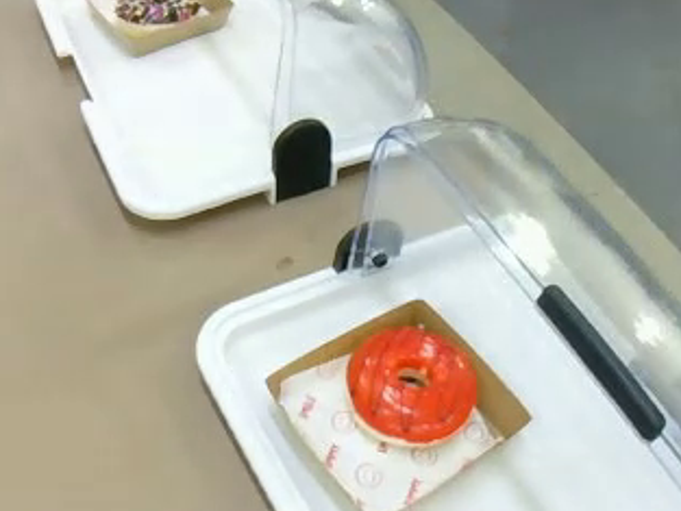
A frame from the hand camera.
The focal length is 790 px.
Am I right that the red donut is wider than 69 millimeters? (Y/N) Y
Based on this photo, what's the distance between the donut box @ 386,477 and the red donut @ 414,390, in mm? 62 millimeters
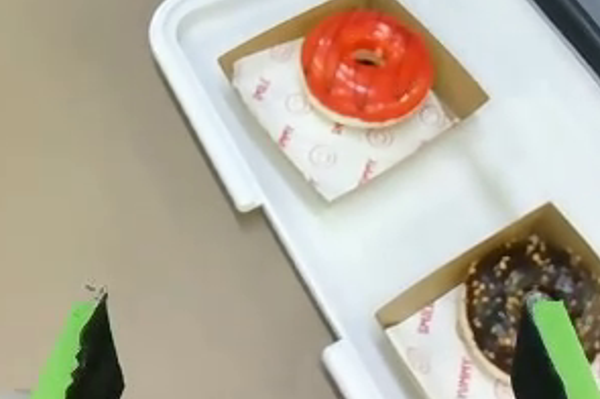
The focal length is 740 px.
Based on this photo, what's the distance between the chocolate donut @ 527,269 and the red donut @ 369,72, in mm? 164 millimeters
